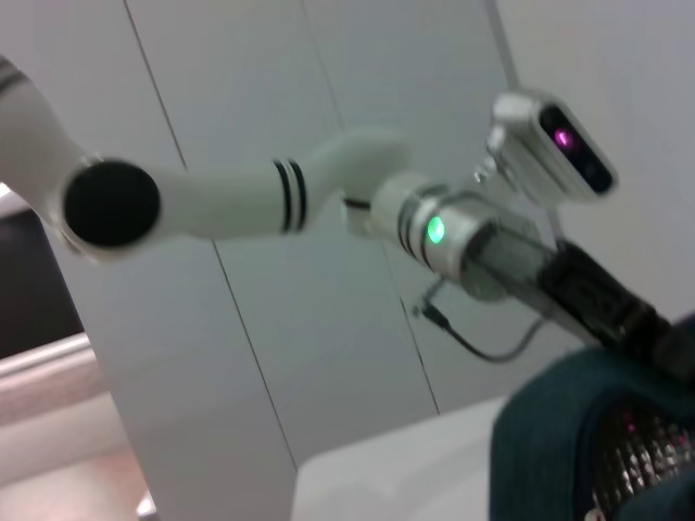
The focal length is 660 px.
Measured in 3D, the distance from the point at <543, 162> to the point at <192, 314> is 1.27 meters.
Measured in 3D, the distance from the point at <48, 388> to the point at <613, 215> is 3.56 meters.
Measured in 3D, the distance from the point at <113, 37> to the point at <463, 73> is 0.74 meters.
The distance between the lens and the point at <192, 314> is 1.54 meters.
The distance from the camera to the point at <543, 162> is 0.39 meters.
From where the picture was taken, the point at <463, 73> is about 1.39 meters away.
